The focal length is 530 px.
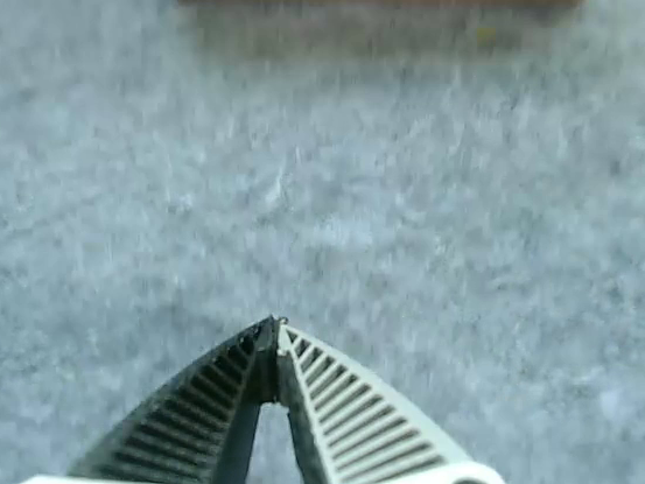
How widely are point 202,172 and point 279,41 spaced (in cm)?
5.4

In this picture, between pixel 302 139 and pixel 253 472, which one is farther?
pixel 302 139

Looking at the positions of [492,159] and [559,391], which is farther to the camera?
[492,159]

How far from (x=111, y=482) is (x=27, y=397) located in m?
0.080

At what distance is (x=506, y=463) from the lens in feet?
0.464

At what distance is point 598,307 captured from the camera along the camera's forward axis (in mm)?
155

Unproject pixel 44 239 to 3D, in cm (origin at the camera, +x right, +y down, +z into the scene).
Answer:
(-8.2, -0.1, 15.5)

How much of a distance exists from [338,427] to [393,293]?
67 millimetres

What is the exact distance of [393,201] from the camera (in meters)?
0.163

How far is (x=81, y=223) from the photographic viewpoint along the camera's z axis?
15.7 cm

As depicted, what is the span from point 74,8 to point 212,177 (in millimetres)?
81

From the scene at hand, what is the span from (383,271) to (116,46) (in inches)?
4.58

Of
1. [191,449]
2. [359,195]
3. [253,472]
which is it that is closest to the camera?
[191,449]

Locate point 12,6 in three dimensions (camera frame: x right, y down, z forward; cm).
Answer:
(-10.7, -8.1, 18.0)

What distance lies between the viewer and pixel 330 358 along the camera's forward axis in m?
0.110

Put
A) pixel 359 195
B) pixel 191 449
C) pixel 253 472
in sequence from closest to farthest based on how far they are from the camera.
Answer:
pixel 191 449
pixel 253 472
pixel 359 195

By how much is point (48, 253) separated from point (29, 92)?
2.21 inches

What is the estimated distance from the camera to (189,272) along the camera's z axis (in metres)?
0.153

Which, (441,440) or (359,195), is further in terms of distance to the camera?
(359,195)

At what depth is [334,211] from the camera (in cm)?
16.1

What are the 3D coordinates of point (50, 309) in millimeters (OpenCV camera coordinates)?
(-77, 19, 148)

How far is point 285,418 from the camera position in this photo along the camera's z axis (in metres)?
0.143

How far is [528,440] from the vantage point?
0.143m
